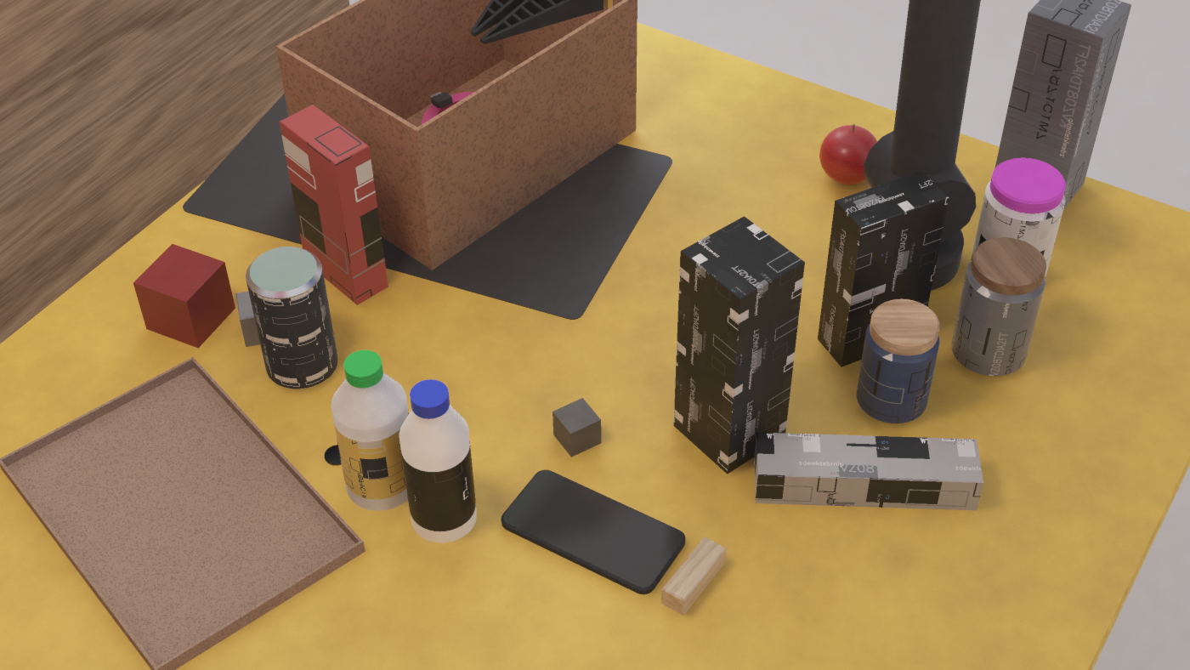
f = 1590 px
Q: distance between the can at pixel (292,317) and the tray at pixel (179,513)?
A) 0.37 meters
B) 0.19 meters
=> B)
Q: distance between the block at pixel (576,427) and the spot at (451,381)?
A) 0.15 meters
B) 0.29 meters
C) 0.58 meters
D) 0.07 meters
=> A)
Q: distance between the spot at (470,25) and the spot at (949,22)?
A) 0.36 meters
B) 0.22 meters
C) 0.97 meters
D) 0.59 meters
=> D)
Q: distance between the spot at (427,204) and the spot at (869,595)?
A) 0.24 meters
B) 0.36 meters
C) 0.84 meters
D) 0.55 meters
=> D)
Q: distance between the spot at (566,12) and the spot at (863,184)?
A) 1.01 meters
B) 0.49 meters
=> B)
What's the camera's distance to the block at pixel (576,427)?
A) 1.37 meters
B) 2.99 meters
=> A)
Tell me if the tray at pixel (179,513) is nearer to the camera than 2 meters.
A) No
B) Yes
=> B)
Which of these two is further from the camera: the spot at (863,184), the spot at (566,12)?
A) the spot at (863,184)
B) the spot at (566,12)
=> A)
